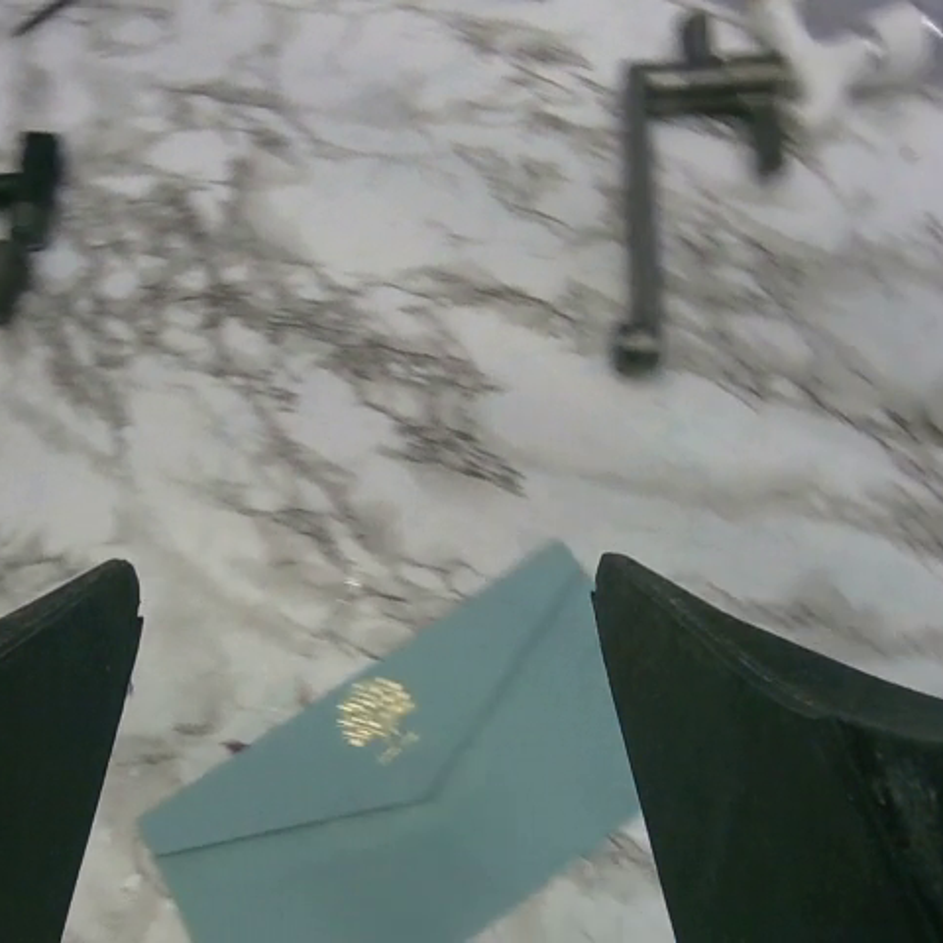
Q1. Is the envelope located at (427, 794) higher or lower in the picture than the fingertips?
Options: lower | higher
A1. lower

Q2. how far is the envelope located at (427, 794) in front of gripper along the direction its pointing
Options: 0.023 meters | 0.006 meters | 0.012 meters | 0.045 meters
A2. 0.023 meters

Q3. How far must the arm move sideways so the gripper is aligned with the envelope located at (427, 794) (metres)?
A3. right 0.018 meters

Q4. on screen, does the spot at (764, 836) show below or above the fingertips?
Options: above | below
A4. below

